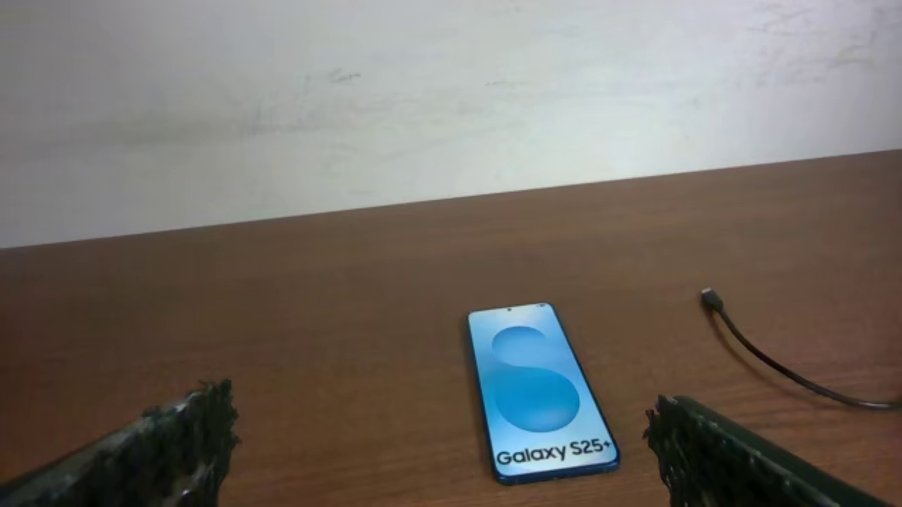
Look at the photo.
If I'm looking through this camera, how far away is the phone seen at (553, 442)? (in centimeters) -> 27.9cm.
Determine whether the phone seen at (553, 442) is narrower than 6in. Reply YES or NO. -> YES.
